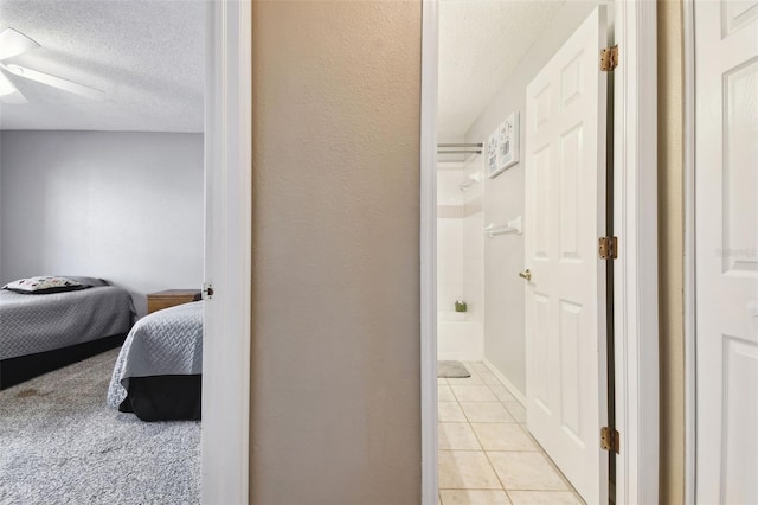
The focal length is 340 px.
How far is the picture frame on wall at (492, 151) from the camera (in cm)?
287.9
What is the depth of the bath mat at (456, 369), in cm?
294.7
